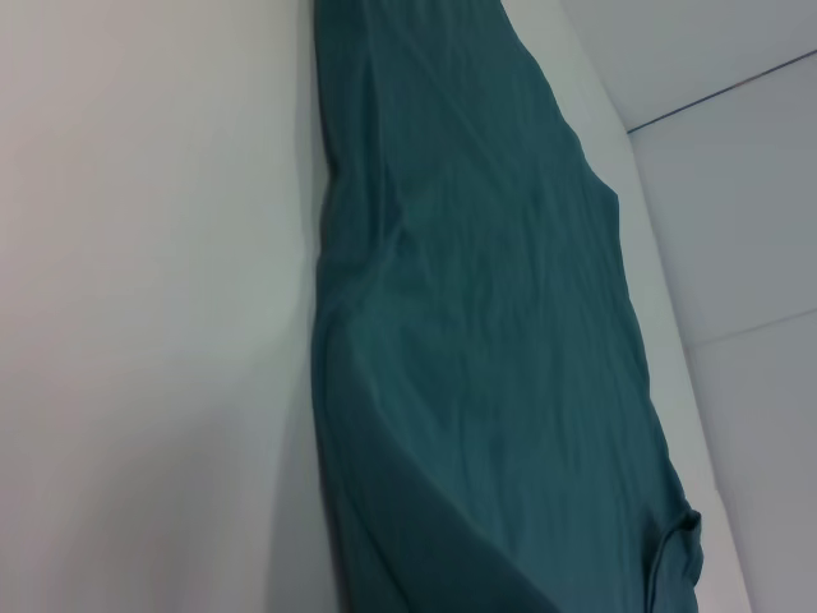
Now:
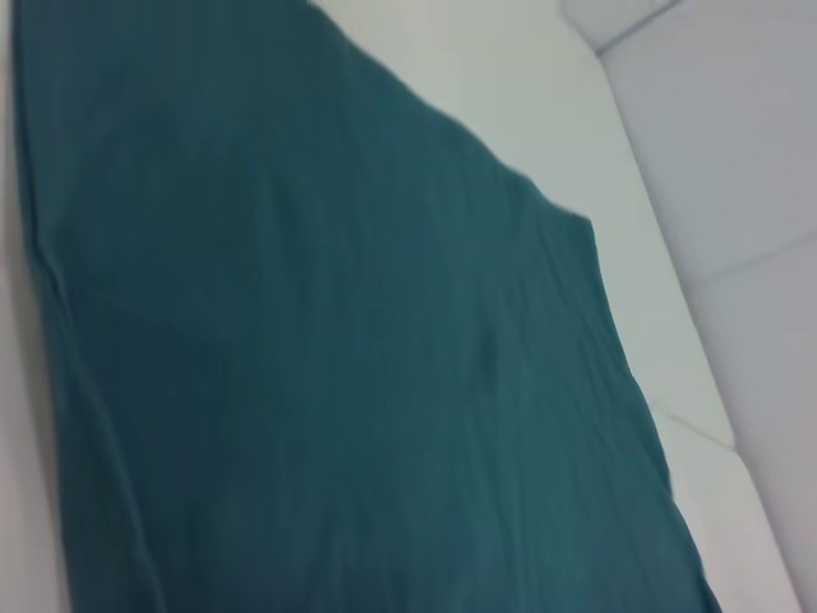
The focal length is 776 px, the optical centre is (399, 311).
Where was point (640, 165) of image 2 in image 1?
[654, 235]
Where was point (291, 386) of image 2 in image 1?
[451, 265]
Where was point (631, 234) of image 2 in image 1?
[647, 285]
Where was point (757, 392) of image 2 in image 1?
[739, 445]
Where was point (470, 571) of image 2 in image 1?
[552, 460]
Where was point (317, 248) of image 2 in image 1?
[463, 179]
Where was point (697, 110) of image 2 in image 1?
[712, 195]
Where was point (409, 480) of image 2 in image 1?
[516, 373]
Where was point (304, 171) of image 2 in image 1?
[455, 121]
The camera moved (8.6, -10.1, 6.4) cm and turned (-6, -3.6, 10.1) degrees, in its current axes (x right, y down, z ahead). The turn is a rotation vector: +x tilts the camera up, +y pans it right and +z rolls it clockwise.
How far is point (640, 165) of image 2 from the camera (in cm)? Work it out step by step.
Match in image 1: (654, 235)
Lens distortion: small
Corrected for the turn = (654, 235) rotated by (6, 3.6, -10.1) degrees = (689, 99)
Parallax in y = 99 - 165 = -66 px
Pixels from centre = 99 - 311 = -212 px
Depth = (focal length * move down - pixels from centre * move ahead) / parallax = (776 * (-10.1) - (-212) * 6.4) / (-66) = (-7837.6 - (-1356.8)) / (-66) = -6480.8 / (-66) = 98.2 cm
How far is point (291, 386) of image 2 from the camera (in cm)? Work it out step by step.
Match in image 1: (451, 265)
Lens distortion: small
Corrected for the turn = (451, 265) rotated by (6, 3.6, -10.1) degrees = (485, 170)
Parallax in y = 170 - 386 = -216 px
Pixels from centre = 170 - 311 = -141 px
Depth = (focal length * move down - pixels from centre * move ahead) / parallax = (776 * (-10.1) - (-141) * 6.4) / (-216) = (-7837.6 - (-902.4)) / (-216) = -6935.2 / (-216) = 32.1 cm
